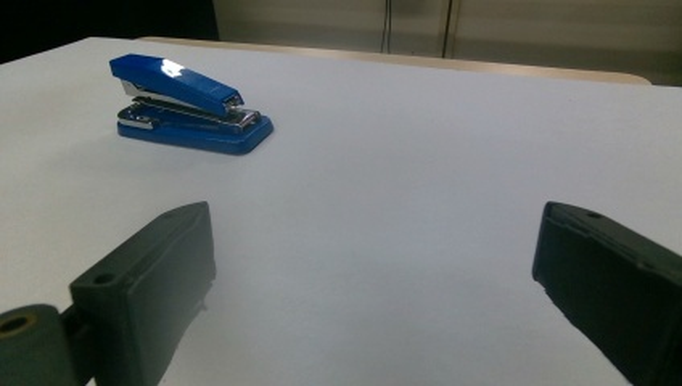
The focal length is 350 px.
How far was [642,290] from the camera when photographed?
0.211 ft

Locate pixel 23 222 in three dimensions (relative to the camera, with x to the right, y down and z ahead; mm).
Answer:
(-196, 19, 214)

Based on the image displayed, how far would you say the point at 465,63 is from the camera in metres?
0.46

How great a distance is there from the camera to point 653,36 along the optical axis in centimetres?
117.4

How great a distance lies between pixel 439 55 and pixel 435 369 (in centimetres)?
148.5

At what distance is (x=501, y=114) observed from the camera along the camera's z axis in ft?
0.96

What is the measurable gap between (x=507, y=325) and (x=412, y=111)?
204 millimetres

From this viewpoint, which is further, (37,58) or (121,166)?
(37,58)

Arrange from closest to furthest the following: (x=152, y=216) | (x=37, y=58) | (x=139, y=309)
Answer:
(x=139, y=309) → (x=152, y=216) → (x=37, y=58)

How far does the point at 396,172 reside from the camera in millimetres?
236

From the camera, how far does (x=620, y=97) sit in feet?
1.01

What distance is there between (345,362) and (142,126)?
249 millimetres

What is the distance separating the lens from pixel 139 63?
27.4 centimetres

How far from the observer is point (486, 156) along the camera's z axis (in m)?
0.25

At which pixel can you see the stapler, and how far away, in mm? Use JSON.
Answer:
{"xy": [188, 105], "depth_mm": 274}

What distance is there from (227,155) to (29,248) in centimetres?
12.8

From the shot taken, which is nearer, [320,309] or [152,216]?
[320,309]

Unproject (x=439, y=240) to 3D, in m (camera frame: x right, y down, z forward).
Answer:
(0.053, 0.026, 0.187)
